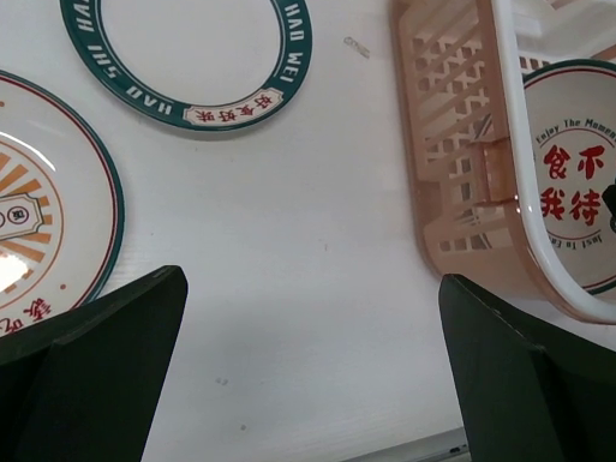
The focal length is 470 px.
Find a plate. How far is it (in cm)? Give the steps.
Pixel: (173, 36)
Opposite edges: (69, 32), (311, 32)
Size in the image = 311 − 69 = 242 px
Actual size ≈ 19.5 cm
Depth = focal length × actual size / size in the image = 470 × 19.5 / 242 = 37.9 cm
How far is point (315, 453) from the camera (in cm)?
38.9
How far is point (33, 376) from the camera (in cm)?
7.6
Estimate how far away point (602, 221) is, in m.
0.380
